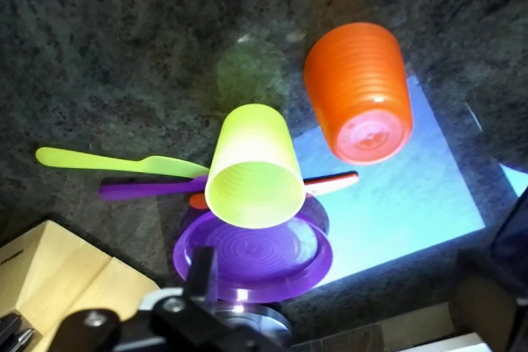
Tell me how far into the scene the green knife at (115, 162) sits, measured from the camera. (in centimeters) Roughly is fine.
42 cm

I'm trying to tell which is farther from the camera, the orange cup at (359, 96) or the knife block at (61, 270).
The knife block

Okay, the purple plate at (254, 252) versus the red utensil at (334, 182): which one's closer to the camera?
The red utensil

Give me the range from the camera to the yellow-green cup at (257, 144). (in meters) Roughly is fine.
0.32 m

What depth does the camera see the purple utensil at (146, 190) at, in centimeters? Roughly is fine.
44 cm

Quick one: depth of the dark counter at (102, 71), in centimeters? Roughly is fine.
35 cm

